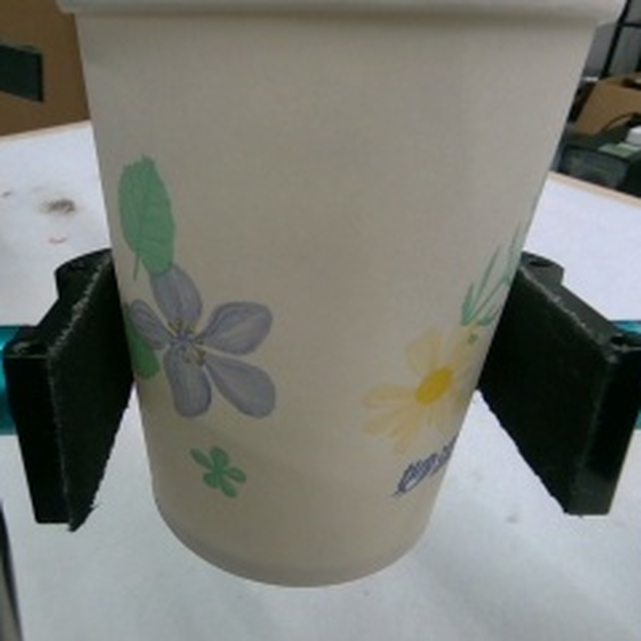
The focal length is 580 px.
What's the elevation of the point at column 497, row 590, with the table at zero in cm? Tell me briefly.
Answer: It's 0.0 cm up.
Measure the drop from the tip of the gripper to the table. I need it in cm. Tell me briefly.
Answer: The drop is 9.6 cm.
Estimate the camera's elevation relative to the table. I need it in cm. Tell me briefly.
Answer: The camera is at 16.7 cm.
